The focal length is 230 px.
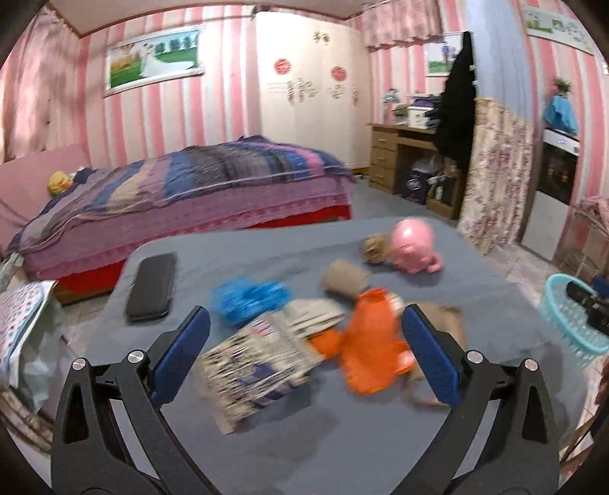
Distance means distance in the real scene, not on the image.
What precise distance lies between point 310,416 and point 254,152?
1.36m

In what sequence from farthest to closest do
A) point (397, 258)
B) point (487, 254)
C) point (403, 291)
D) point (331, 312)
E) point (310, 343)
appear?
point (487, 254) → point (397, 258) → point (403, 291) → point (331, 312) → point (310, 343)

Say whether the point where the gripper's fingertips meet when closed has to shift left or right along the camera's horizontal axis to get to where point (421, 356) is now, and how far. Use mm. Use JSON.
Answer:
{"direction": "right", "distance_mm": 49}

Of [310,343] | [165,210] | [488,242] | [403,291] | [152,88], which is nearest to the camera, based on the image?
[310,343]

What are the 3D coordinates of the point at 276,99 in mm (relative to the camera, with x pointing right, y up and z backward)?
(-306, 1551, -2206)

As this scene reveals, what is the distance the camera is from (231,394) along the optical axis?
0.18 m

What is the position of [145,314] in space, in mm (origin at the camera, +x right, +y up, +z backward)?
(-225, -103, -267)

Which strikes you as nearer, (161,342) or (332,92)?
(161,342)

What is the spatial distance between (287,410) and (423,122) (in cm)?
253.2

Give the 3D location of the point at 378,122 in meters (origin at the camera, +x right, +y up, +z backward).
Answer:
(0.996, 1.616, -2.764)

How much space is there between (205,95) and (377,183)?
2347 millimetres

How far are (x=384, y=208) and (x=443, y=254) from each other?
1660 millimetres

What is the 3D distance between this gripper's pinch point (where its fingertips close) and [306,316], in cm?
13.9

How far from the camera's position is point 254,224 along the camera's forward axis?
3.919 ft

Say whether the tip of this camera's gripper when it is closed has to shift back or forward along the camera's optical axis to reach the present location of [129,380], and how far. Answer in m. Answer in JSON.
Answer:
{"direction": "back", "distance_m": 0.082}

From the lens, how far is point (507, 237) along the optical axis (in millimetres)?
1205

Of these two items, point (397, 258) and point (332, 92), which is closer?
point (397, 258)

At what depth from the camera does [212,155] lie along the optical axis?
54.48 inches

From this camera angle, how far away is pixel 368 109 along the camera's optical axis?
275.2 centimetres

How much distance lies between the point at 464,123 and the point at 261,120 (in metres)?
1.98

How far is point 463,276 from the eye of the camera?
339mm

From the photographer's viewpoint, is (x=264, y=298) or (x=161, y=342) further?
(x=264, y=298)

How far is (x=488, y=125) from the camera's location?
764mm

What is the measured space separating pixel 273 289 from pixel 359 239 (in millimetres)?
220

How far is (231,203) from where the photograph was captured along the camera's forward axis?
1090 mm

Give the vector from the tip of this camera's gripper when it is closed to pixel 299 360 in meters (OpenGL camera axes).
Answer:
(-0.005, -0.079, -0.076)

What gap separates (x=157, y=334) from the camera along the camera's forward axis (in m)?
0.25
